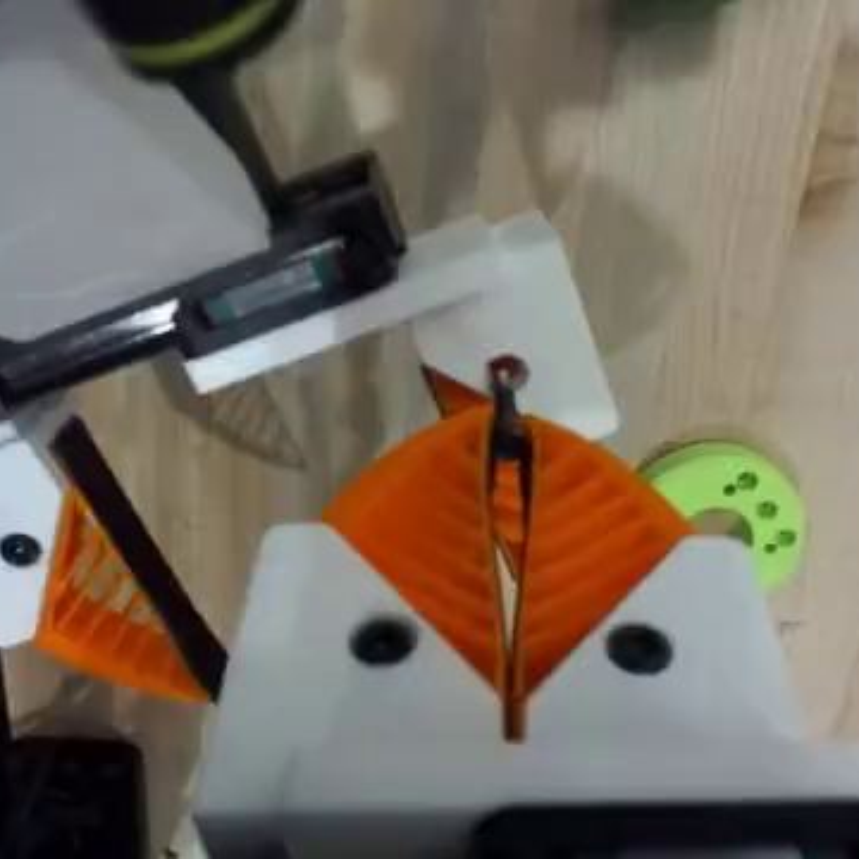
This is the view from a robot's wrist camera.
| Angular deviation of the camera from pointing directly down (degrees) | 25 |
